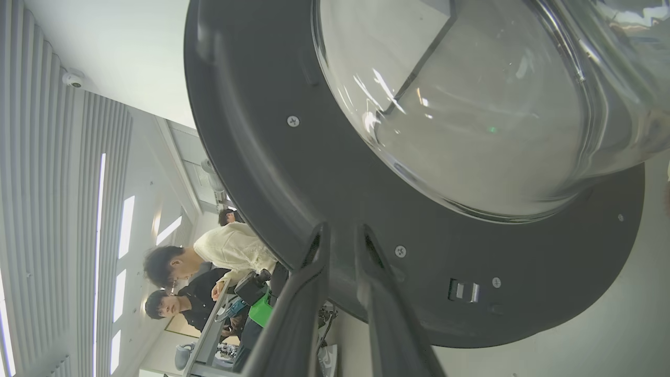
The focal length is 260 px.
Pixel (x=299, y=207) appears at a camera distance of 0.141 meters.
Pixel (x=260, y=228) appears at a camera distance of 0.134 meters.
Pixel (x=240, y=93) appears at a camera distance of 0.145 meters.
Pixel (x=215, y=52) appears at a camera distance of 0.143 meters.
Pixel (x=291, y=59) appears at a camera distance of 0.158 meters.
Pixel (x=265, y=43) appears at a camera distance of 0.152 meters.
